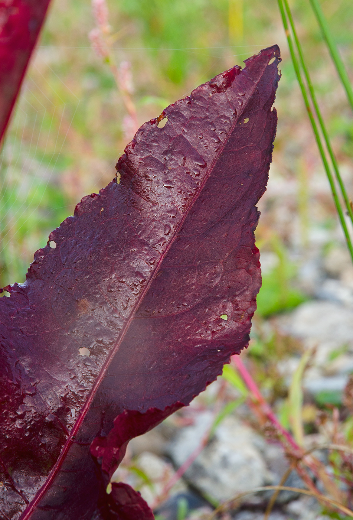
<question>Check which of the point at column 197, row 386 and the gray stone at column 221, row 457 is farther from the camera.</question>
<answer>The gray stone at column 221, row 457.</answer>
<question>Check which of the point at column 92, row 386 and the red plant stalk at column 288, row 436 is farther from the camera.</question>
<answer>The red plant stalk at column 288, row 436.</answer>
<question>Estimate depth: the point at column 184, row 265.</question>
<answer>21.1 centimetres.</answer>
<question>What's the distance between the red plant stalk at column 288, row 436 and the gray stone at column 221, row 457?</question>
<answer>8.4 centimetres.</answer>
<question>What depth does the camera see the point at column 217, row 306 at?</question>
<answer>21.1 centimetres.</answer>
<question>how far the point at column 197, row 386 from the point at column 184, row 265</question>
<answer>3.8 centimetres.</answer>
